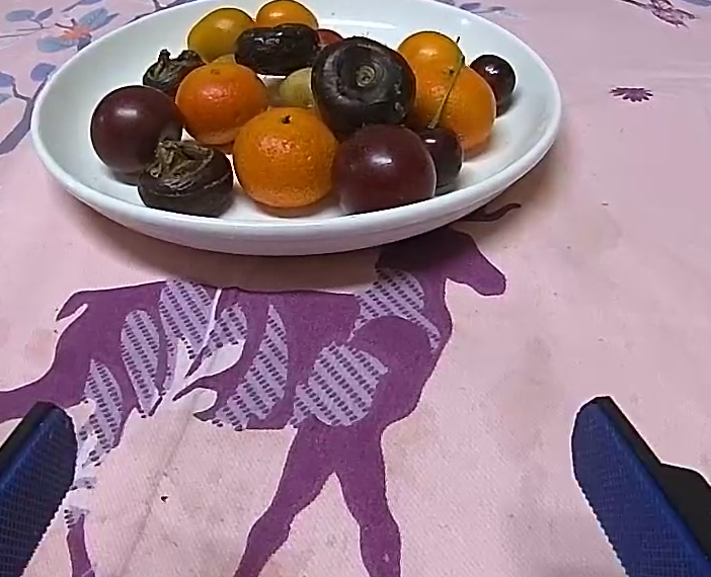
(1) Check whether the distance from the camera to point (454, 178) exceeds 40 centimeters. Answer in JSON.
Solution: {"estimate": false}
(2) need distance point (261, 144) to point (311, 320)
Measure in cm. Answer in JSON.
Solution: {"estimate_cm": 7.2}
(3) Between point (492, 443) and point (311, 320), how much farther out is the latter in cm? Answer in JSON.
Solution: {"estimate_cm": 3.5}
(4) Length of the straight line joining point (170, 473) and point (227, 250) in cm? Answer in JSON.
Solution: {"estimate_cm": 8.1}
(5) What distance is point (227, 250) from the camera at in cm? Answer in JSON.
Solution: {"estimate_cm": 21.6}
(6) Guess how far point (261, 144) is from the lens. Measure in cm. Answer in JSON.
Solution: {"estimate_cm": 23.3}
